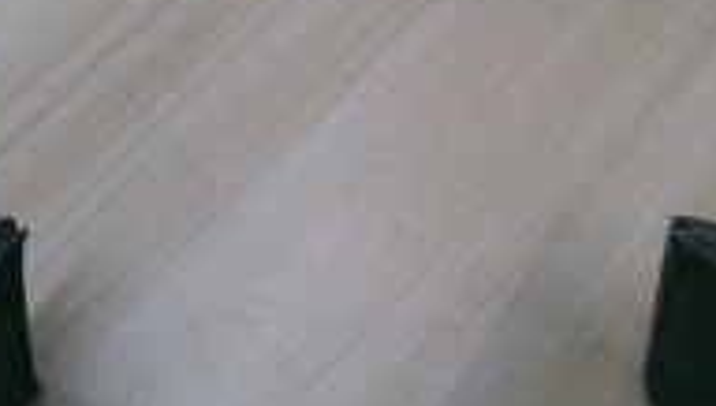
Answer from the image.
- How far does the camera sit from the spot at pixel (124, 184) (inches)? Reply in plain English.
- The range from the camera to the spot at pixel (124, 184) is 5 in.
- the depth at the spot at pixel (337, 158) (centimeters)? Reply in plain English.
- The camera sees the spot at pixel (337, 158) at a depth of 12 cm.
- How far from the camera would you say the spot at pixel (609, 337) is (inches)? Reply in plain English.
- Measured from the camera, the spot at pixel (609, 337) is 4 in away.
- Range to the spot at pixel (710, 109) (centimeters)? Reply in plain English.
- The range from the camera to the spot at pixel (710, 109) is 13 cm.
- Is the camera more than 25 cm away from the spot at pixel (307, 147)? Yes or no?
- No
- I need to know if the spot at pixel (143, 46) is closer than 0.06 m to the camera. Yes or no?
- No
